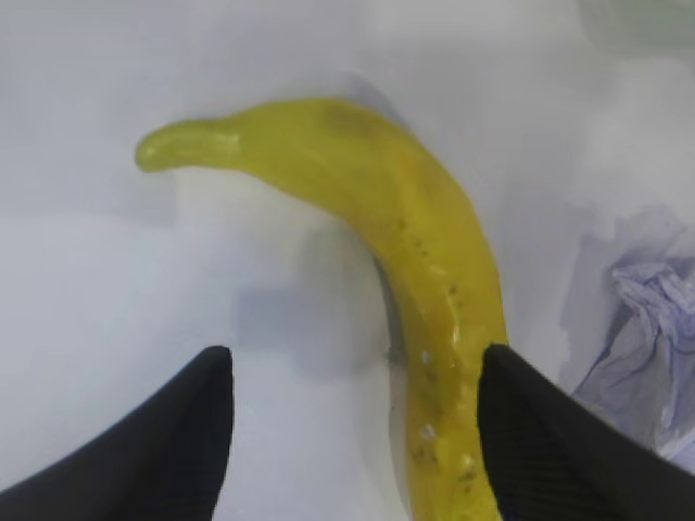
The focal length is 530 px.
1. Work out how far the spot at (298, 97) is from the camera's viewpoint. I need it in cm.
Roughly 17.7 cm.
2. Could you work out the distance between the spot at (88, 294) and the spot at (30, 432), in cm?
It's about 4.7 cm.
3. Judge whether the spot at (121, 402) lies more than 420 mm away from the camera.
No.
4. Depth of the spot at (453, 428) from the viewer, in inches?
It's about 6.9 in away.
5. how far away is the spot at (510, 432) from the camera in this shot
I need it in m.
Maybe 0.100 m.
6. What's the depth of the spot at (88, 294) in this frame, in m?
Maybe 0.166 m.
